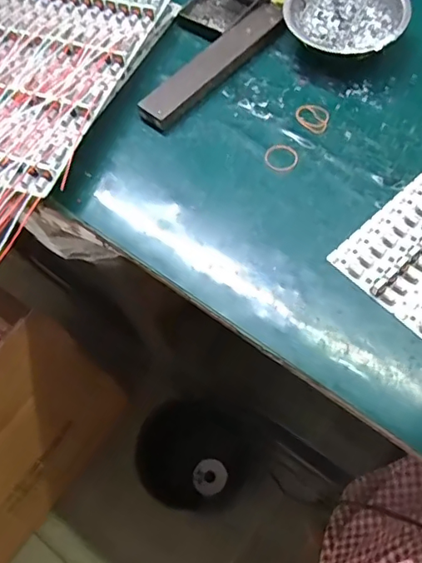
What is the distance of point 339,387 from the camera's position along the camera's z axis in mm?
393

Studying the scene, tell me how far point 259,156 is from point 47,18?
0.921ft

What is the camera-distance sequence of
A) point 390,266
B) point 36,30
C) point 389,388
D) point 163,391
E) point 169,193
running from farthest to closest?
point 163,391
point 36,30
point 169,193
point 390,266
point 389,388

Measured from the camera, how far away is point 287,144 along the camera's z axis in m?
0.51

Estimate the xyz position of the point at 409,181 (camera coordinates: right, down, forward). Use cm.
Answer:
(18.6, -9.3, 47.4)

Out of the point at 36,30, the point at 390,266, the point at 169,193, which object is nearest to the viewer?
the point at 390,266

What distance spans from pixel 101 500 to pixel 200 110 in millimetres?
764

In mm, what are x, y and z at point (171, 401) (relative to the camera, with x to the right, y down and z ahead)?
(-72, 226, 962)

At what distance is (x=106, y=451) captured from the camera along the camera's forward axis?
3.179 ft

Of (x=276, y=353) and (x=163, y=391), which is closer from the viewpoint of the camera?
(x=276, y=353)

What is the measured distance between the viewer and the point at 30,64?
55.2 centimetres

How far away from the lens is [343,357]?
1.325ft

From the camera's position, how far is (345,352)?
405 millimetres

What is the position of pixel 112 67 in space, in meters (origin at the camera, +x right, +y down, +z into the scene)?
(-0.096, -0.212, 0.536)

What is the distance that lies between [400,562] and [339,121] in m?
0.42

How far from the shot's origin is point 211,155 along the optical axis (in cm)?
51.1

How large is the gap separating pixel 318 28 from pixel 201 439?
716mm

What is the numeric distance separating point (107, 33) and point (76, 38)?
0.03 meters

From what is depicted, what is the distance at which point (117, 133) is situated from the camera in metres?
0.54

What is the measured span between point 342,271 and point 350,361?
0.263 ft

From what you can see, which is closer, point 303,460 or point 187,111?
point 187,111

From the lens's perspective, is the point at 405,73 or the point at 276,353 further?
the point at 405,73

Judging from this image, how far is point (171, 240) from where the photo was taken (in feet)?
1.54
